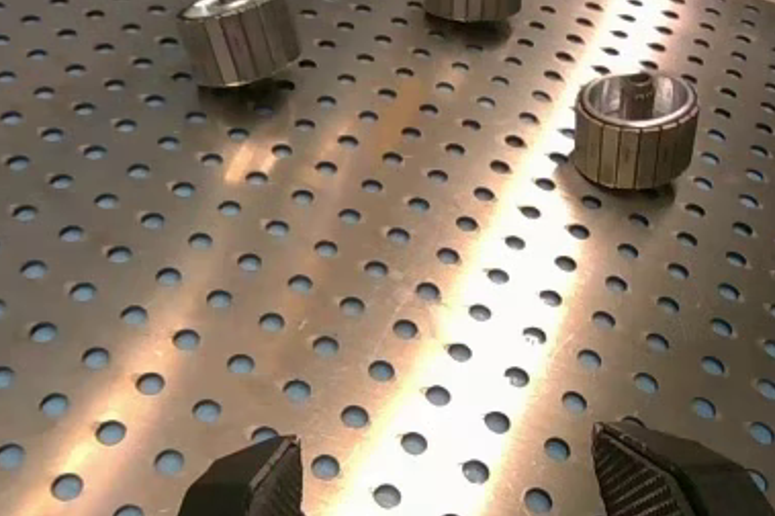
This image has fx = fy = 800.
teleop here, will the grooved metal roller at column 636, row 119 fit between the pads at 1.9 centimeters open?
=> no
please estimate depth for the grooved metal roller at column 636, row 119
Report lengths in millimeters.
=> approx. 249 millimeters
